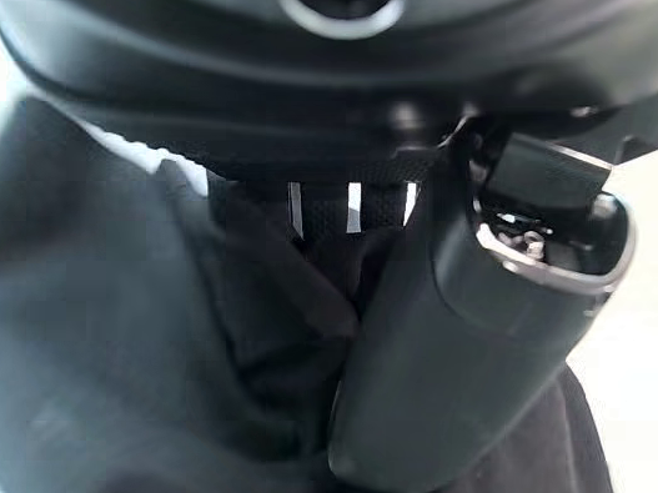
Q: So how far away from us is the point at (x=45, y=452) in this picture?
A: 97 mm
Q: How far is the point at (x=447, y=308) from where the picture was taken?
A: 63 mm
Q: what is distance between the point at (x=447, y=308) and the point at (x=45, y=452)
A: 103 mm
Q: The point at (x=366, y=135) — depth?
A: 64 mm
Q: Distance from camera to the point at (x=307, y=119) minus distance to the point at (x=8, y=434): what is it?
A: -40 mm
